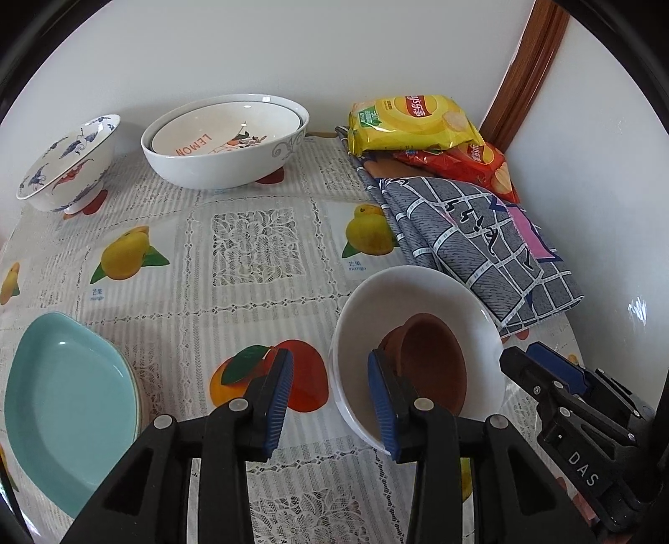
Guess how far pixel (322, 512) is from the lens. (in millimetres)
approx. 125mm

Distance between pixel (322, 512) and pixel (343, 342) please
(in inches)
approx. 4.8in

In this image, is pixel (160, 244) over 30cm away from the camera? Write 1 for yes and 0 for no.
0

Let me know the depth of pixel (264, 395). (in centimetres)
approx. 8.3cm

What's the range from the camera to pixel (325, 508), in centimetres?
approx. 12.7cm

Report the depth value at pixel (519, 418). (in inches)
approx. 7.1in

